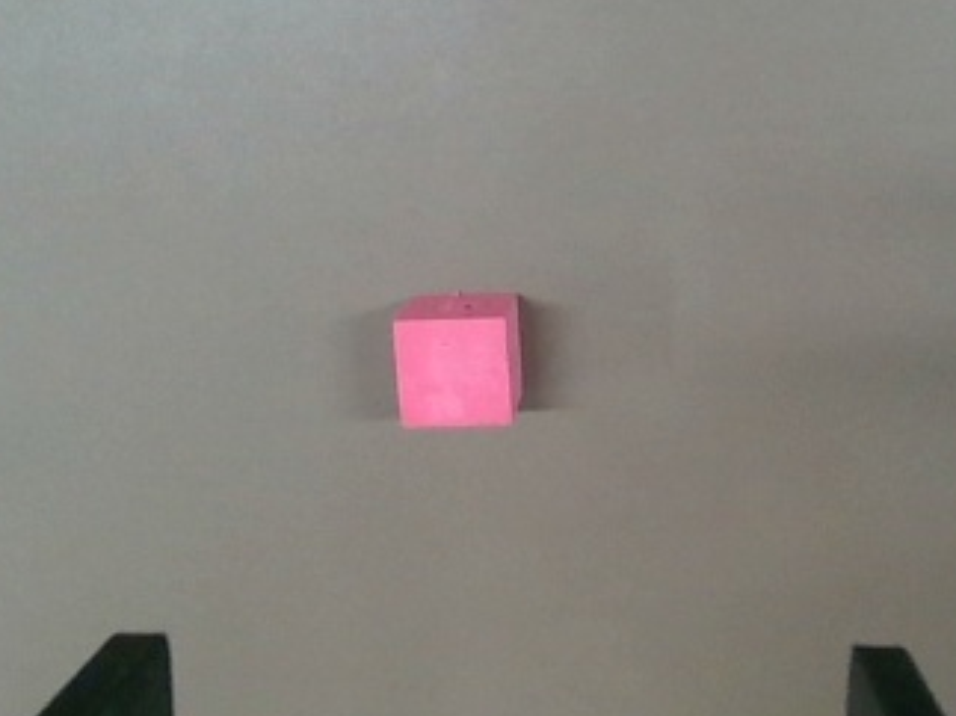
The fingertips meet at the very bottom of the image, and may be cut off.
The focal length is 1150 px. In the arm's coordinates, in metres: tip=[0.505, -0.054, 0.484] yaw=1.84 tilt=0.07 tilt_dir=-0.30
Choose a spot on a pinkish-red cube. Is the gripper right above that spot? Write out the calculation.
Pinkish-red cube: at (460, 338)
Going straight down, the gripper lands at: (598, 258)
Error right in the image ≈ -0.073 m
Error up in the image ≈ -0.034 m
Image right, in the arm's axes = (cos(yaw), sin(yaw)) = (cos(1.84), sin(1.84)) = (-0.266, 0.964)
Image up, in the arm's axes = (-sin(yaw), cos(yaw)) = (-0.964, -0.266)
Move = error right * image right + error up * image up = -0.073 * (-0.266, 0.964) + (-0.034) * (-0.964, -0.266) = (0.052, -0.061) m
New position = tip + move = (0.505, -0.054) + (0.052, -0.061) = (0.557, -0.115) m
Distance to move = sqrt(0.052^2 + (-0.061)^2) = 0.080 m
Lined up (within 0.02 m)? 0.080 >= 0.02, so no
